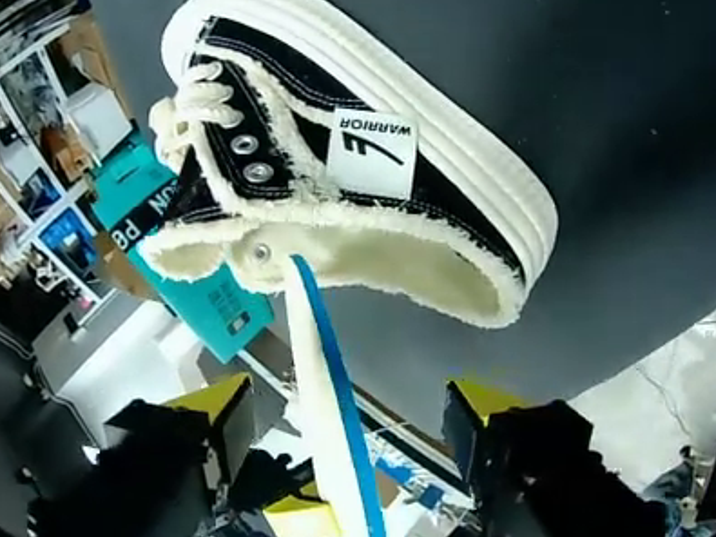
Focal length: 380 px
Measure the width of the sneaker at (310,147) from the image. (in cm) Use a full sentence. The span of the sneaker at (310,147) from edge to edge is 12.0 cm.
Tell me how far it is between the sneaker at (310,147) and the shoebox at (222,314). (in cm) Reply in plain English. Straight-line distance, the sneaker at (310,147) to the shoebox at (222,314): 50.2 cm.
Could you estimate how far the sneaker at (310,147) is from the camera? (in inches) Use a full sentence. The camera sees the sneaker at (310,147) at a depth of 5.8 in.
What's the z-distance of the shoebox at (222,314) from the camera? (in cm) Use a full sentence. Along the camera's viewing axis, the shoebox at (222,314) is 58.6 cm out.
